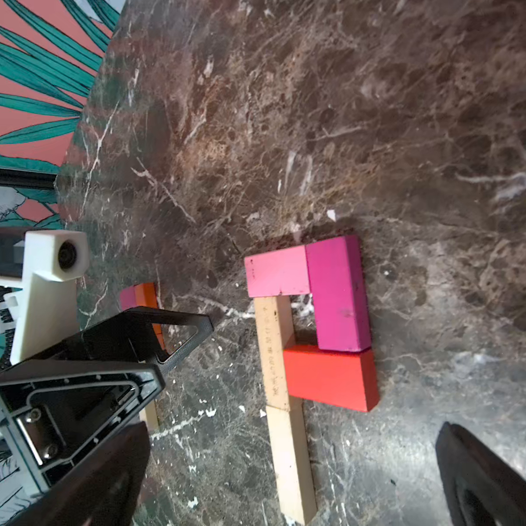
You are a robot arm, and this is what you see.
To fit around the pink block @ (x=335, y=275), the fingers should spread 30 mm.
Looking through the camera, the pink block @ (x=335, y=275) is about 166 mm away.
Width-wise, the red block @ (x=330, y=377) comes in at 31 mm.
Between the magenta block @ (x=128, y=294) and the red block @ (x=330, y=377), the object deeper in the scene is the magenta block.
